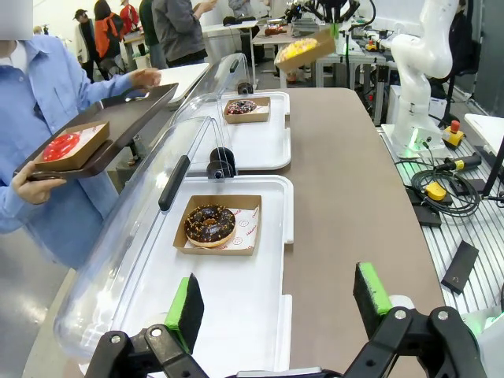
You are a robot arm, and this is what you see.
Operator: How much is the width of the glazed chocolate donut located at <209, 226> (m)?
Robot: Around 0.089 m, I'd say.
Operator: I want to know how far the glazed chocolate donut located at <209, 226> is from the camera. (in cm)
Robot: Approximately 49.8 cm.
